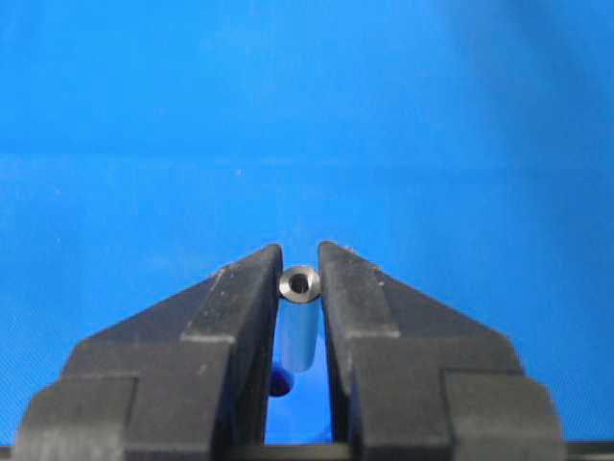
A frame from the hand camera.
From where this photo was taken, how far away is the point at (563, 35)? The point at (563, 35) sits about 17.1 inches away.
What depth does the camera see the point at (263, 75) at? I'd estimate 15.0 inches.
which of the point at (304, 400) and the point at (140, 125) does the camera see from farther away The point at (140, 125), it's more distant.
how far between the point at (277, 228) and the point at (140, 125) It comes to 4.0 inches.
